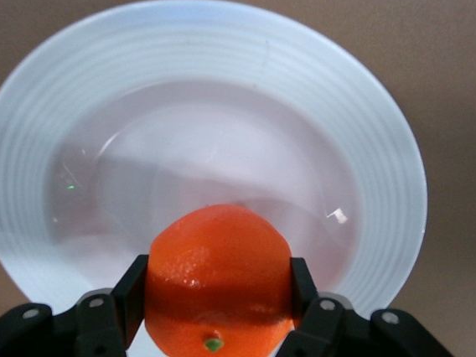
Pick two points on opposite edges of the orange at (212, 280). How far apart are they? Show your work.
Real size ≈ 6.0 cm
Opposite edges: (147, 280), (290, 280)
Size in the image = 290 − 147 = 143 px
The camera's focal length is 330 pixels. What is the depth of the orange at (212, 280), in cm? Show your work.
Distance from the camera = focal length × real size ÷ size in the image = 330 × 6.0 ÷ 143 = 13.8 cm
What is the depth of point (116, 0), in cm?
14.5
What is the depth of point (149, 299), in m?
0.133
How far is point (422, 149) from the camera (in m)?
0.171
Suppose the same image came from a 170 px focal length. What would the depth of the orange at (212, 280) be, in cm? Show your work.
Distance from the camera = focal length × real size ÷ size in the image = 170 × 6.0 ÷ 143 = 7.1 cm
